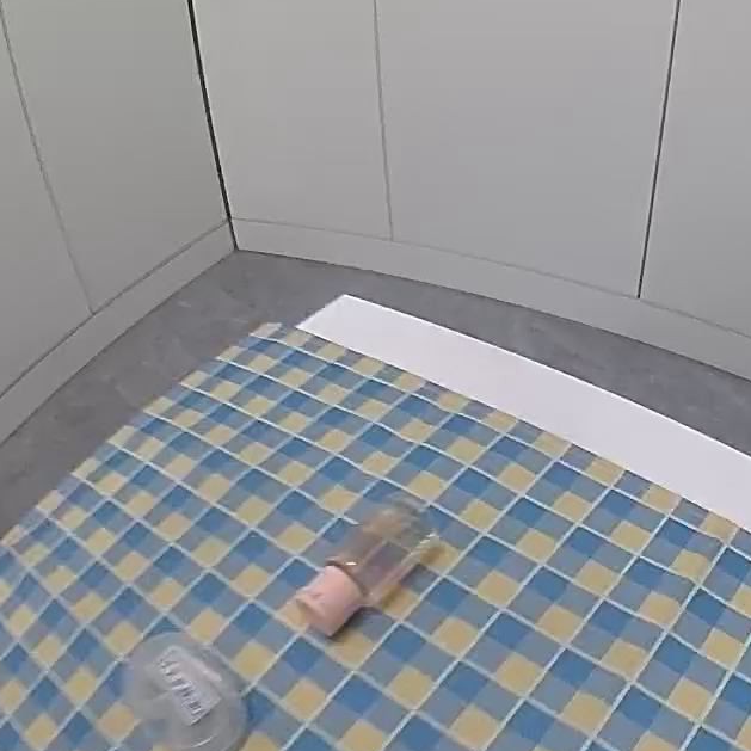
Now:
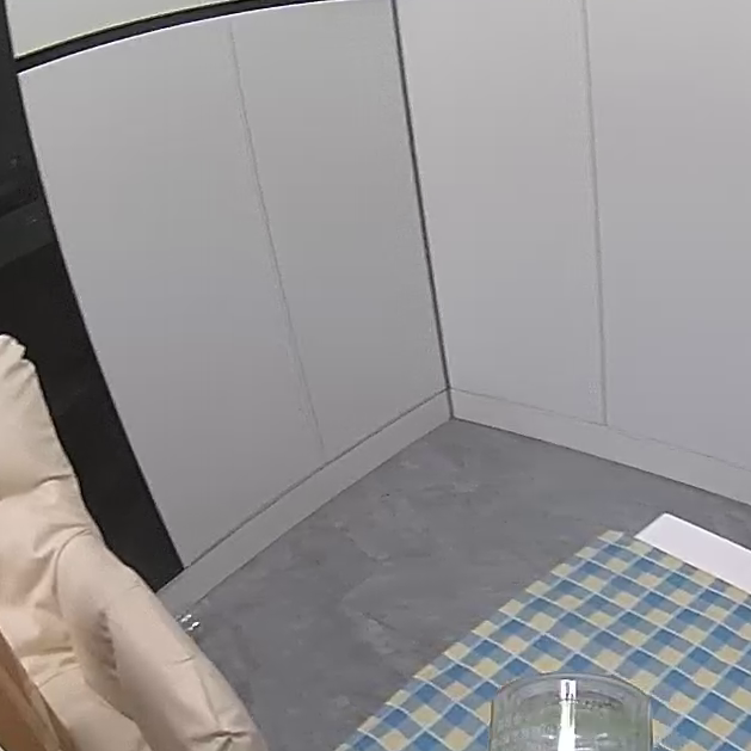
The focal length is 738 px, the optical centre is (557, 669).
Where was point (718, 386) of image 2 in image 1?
[514, 185]
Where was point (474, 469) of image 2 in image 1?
[252, 301]
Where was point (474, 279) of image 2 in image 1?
[252, 99]
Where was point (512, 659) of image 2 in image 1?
[104, 503]
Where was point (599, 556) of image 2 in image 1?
[245, 356]
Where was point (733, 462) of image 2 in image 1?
[535, 270]
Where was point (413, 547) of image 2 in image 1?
hidden
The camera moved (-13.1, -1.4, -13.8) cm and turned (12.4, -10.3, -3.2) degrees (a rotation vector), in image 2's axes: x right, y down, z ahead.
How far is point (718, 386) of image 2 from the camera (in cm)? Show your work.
Match in image 1: (514, 185)
Lens distortion: too large to triangulate
Depth: about 121.7 cm
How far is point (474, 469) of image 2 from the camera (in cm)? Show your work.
Match in image 1: (252, 301)
Lens distortion: too large to triangulate
Depth: about 149.4 cm
